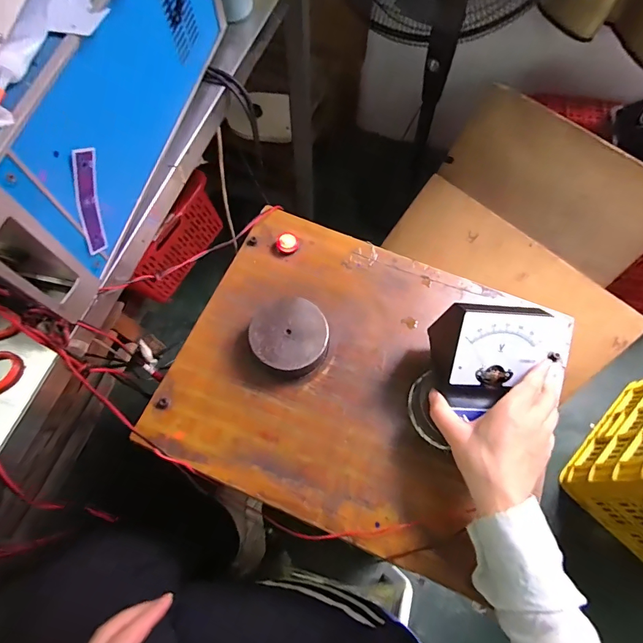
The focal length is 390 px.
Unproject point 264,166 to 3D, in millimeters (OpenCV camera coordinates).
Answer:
(-160, -434, 1119)

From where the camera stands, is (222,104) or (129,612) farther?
(222,104)

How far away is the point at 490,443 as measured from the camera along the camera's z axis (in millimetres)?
357

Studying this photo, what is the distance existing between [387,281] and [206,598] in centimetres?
45.4

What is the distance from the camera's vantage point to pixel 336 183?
1.542m

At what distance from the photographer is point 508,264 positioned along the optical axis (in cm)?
101.3

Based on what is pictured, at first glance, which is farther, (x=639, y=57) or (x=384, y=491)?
(x=639, y=57)

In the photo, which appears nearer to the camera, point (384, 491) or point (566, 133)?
point (384, 491)

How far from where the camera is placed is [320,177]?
154.1 cm

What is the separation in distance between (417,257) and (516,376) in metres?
0.742

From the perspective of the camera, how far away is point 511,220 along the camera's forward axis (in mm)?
1010

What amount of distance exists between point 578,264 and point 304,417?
82.4 centimetres

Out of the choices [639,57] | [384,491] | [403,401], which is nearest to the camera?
[384,491]

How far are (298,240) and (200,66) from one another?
0.790ft

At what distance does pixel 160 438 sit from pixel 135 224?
0.238 m

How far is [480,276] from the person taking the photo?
3.441ft

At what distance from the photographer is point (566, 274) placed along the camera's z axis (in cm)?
95.4

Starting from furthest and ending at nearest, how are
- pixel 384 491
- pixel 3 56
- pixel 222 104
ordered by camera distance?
1. pixel 222 104
2. pixel 384 491
3. pixel 3 56

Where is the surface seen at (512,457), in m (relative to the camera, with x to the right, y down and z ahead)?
(0.171, 0.122, 0.351)

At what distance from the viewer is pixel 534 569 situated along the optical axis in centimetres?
31.2

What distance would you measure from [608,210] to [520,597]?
0.878 m

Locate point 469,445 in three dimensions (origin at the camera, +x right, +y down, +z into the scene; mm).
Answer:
(139, 117, 366)

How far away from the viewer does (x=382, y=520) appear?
1.360ft
